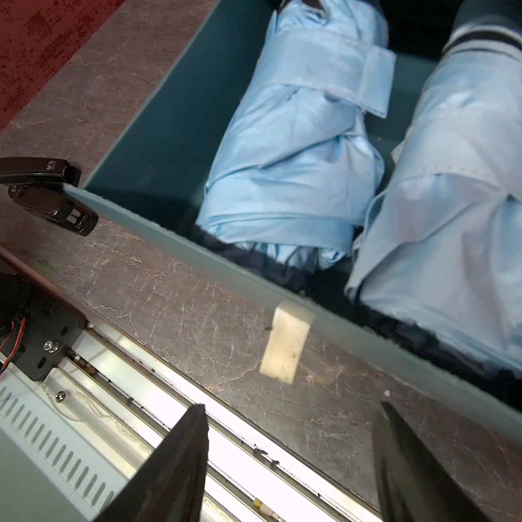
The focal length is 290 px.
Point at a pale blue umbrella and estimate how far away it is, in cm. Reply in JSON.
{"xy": [294, 147], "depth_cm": 10.9}
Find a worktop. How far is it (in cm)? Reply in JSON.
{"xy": [189, 315], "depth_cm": 30.9}
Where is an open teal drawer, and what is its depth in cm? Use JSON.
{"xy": [162, 129], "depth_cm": 13.9}
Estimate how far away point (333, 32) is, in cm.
13.0
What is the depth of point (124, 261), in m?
0.346
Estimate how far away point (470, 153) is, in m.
0.098
